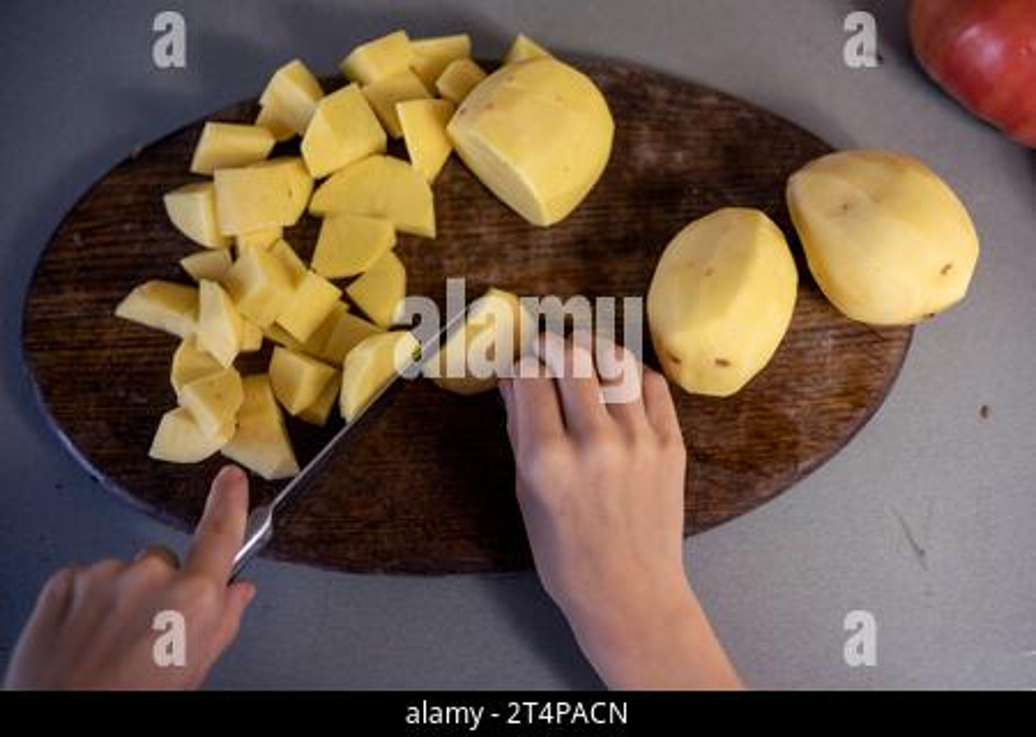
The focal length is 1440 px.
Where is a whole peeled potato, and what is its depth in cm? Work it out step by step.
Pixel: (882, 236)
Opposite edges: (802, 169), (961, 298)
Size in pixels = √((961 - 802)² + (298 - 169)²) = 205 px
True size ≈ 8.8 cm
Distance = focal length · true size / size in pixels = 1440 · 8.8 / 205 = 61.8 cm
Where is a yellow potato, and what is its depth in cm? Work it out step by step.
Pixel: (721, 300)
Opposite edges: (691, 392), (751, 210)
Size in pixels = √((751 - 691)² + (392 - 210)²) = 192 px
True size ≈ 8.2 cm
Distance = focal length · true size / size in pixels = 1440 · 8.2 / 192 = 61.5 cm
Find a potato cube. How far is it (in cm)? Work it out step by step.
Pixel: (381, 194)
Opposite edges: (321, 185), (433, 203)
Size in pixels = √((433 - 321)² + (203 - 185)²) = 113 px
True size ≈ 5.2 cm
Distance = focal length · true size / size in pixels = 1440 · 5.2 / 113 = 66.3 cm
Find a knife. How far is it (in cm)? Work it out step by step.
Pixel: (316, 466)
Opposite edges: (231, 579), (463, 309)
Size in pixels = √((463 - 231)² + (579 - 309)²) = 356 px
True size ≈ 14.5 cm
Distance = focal length · true size / size in pixels = 1440 · 14.5 / 356 = 58.7 cm
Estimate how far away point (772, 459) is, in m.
0.636
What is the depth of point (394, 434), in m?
0.638
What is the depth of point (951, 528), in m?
0.655
